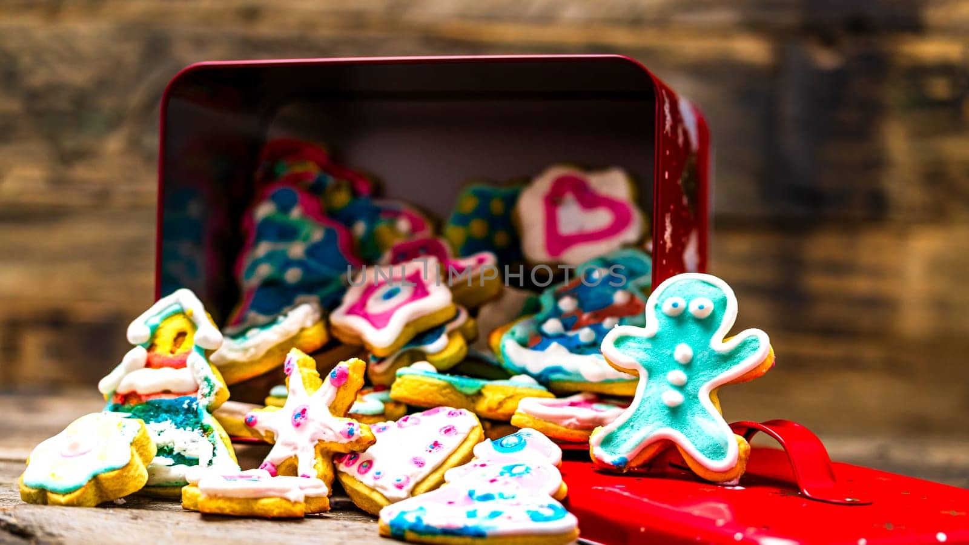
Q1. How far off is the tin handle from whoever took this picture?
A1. 544 mm

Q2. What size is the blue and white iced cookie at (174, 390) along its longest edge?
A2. 81 mm

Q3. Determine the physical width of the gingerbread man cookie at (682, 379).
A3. 65 mm

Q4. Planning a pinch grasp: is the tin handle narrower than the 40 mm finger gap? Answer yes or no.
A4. Yes

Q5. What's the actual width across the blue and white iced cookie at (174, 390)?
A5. 51 mm

